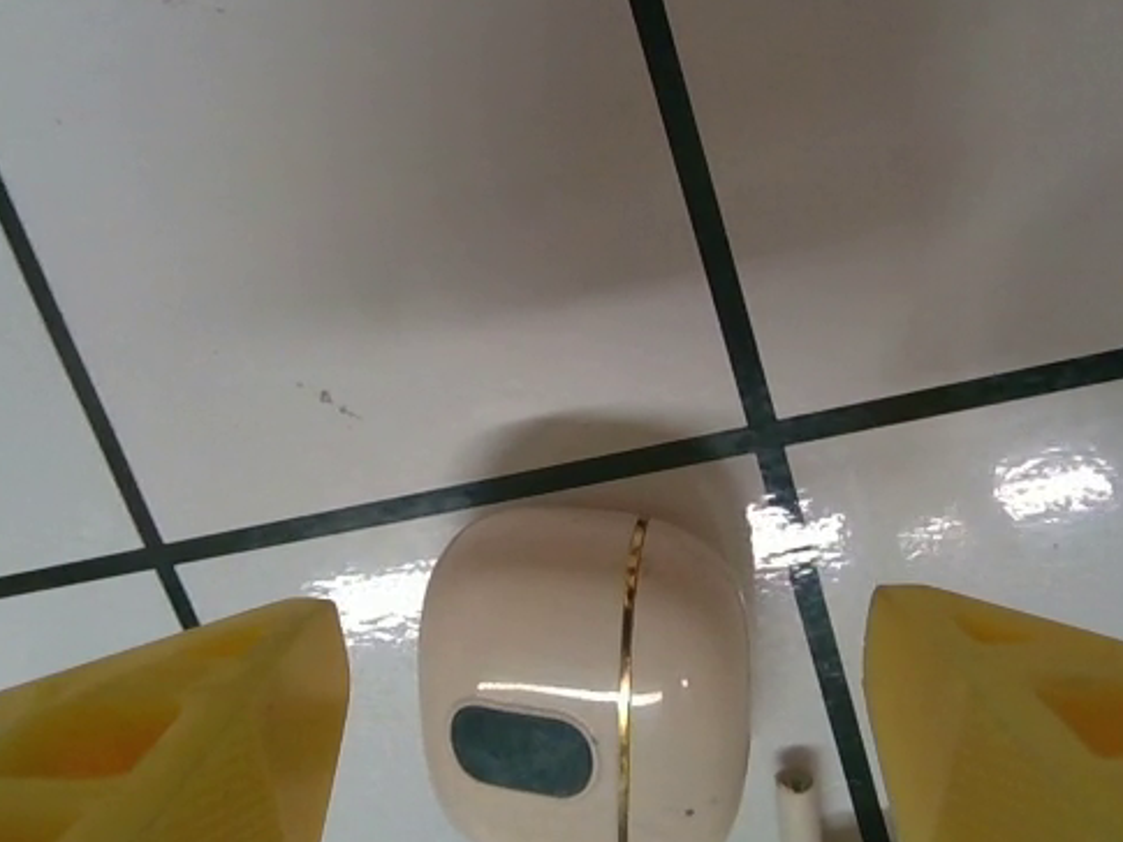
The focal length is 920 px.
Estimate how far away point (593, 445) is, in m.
0.128
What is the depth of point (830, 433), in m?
0.122
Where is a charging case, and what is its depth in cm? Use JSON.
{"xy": [584, 630], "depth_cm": 11.2}
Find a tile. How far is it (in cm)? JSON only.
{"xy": [306, 79], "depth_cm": 12.1}
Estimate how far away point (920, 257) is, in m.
0.113
